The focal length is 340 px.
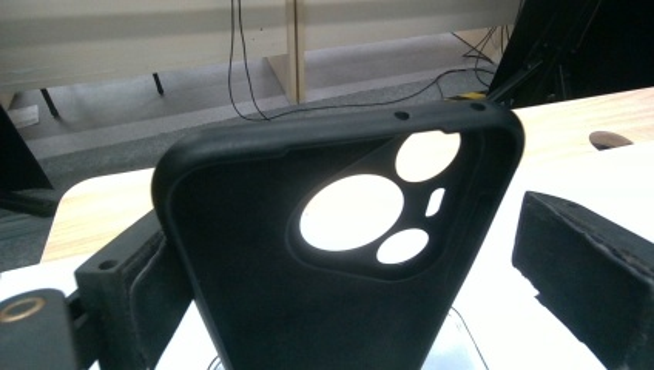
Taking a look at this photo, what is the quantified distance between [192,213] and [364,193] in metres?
0.22

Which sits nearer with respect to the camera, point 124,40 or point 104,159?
point 124,40

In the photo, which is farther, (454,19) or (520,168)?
(454,19)

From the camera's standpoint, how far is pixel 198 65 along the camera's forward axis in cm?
121.3

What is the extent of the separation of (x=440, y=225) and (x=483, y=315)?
0.530ft

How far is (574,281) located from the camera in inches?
2.89

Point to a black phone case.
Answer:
[340, 247]

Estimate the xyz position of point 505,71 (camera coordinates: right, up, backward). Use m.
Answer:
(0.724, 0.456, -1.342)

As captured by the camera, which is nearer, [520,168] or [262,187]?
[262,187]

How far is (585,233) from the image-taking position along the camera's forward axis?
71 mm

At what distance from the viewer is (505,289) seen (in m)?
0.22

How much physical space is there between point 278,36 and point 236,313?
1.32 meters

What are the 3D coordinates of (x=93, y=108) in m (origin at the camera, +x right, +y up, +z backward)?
(-1.036, 0.336, -1.472)

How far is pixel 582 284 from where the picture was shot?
2.81 inches

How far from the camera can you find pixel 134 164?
4.121ft

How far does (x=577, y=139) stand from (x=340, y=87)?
54.19 inches

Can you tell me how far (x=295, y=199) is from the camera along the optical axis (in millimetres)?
67

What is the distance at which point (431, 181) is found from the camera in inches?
3.03
